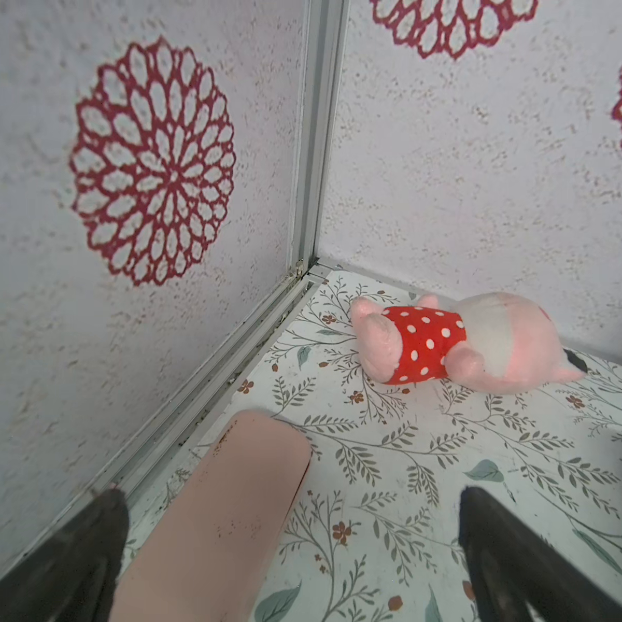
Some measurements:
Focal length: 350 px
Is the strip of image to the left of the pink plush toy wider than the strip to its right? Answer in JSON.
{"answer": "yes"}

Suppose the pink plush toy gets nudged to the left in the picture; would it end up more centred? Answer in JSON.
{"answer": "yes"}

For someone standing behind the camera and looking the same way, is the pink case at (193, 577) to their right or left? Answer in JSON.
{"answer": "left"}

